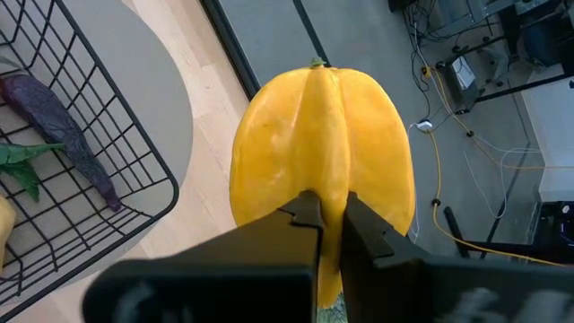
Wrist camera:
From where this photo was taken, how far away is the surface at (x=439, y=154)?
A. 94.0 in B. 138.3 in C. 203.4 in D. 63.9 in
A.
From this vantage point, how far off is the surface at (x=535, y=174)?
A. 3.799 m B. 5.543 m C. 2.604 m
A.
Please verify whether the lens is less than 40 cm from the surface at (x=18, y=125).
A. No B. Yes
B.
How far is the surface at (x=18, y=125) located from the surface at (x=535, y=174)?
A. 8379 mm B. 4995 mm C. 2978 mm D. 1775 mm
B.
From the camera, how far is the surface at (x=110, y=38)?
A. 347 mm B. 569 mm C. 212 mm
A.
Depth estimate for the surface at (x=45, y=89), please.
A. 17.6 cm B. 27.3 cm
B.
